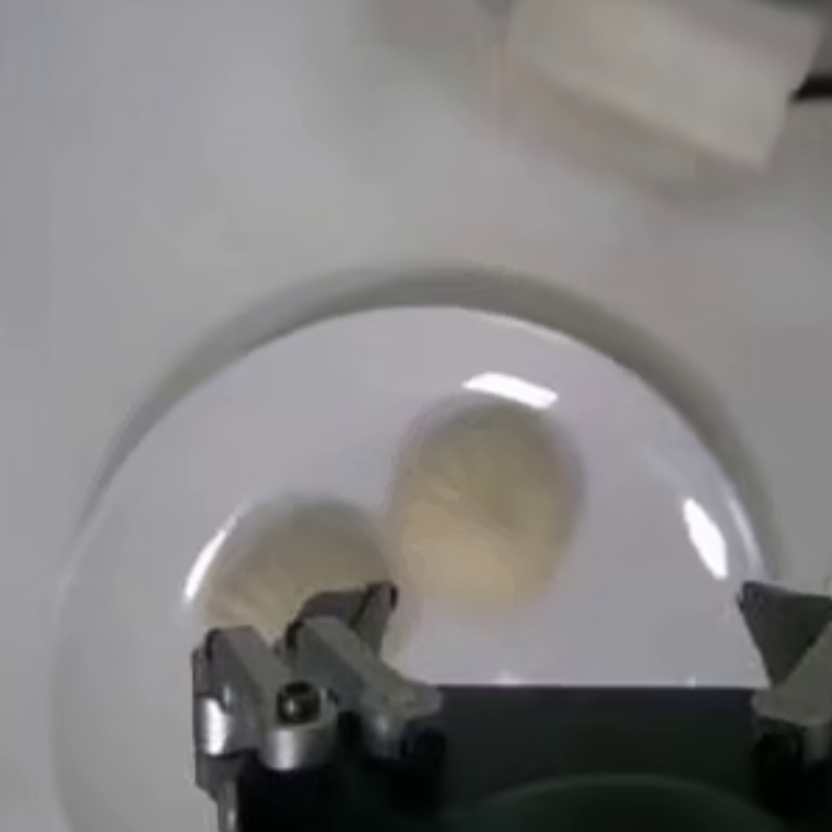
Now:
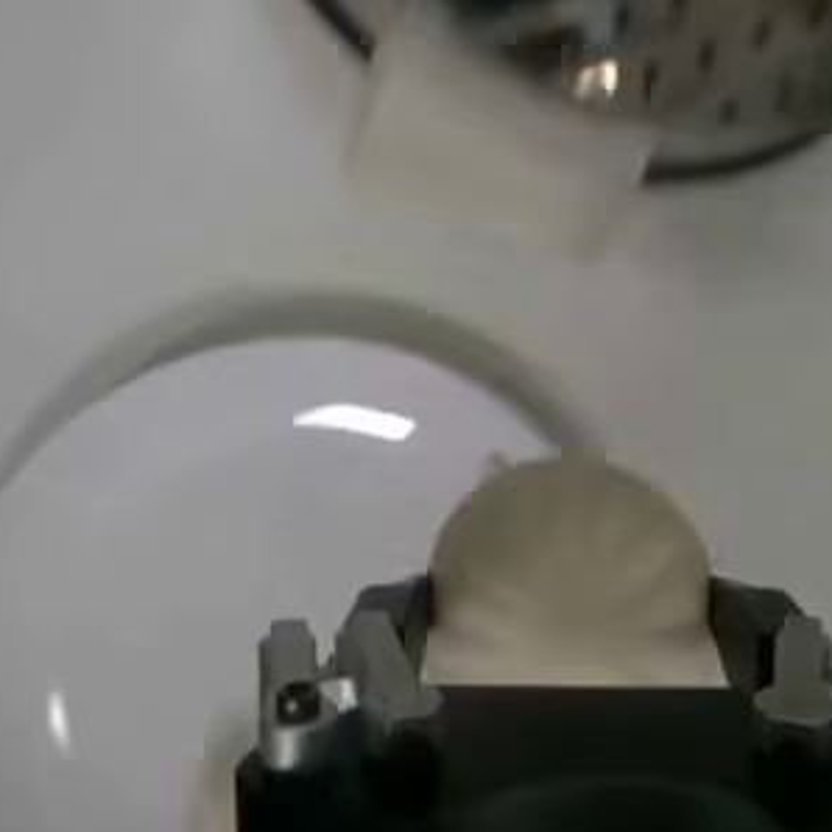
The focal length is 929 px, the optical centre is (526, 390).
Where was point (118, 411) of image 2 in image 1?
[230, 395]
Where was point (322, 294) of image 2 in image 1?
[433, 274]
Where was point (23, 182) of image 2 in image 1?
[133, 169]
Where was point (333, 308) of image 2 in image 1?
[445, 288]
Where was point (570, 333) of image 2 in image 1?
[693, 309]
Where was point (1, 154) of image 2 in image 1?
[111, 142]
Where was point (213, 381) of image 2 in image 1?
[326, 362]
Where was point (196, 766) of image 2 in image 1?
hidden
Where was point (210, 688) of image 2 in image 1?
hidden
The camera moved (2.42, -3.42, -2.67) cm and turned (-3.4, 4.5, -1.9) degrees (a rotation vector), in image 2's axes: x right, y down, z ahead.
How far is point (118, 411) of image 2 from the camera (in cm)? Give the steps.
Same point in image 1: (230, 395)
Lens distortion: small
Corrected for the turn = (230, 395) rotated by (3.4, -4.5, 1.9) degrees = (148, 328)
Shift in y = 328 − 411 = -83 px
Pixels from centre = 328 − 390 = -62 px
Depth = (focal length × move down − pixels from centre × move ahead) ÷ shift = (929 × (-3.42) − (-62) × (-2.67)) ÷ (-83) = (-3177.18 − 165.54) ÷ (-83) = -3342.72 ÷ (-83) = 40.3 cm
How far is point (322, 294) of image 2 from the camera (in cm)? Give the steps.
Same point in image 1: (433, 274)
Lens distortion: small
Corrected for the turn = (433, 274) rotated by (3.4, -4.5, 1.9) degrees = (362, 212)
Shift in y = 212 − 294 = -82 px
Pixels from centre = 212 − 390 = -178 px
Depth = (focal length × move down − pixels from centre × move ahead) ÷ shift = (929 × (-3.42) − (-178) × (-2.67)) ÷ (-82) = (-3177.18 − 475.26) ÷ (-82) = -3652.44 ÷ (-82) = 44.5 cm
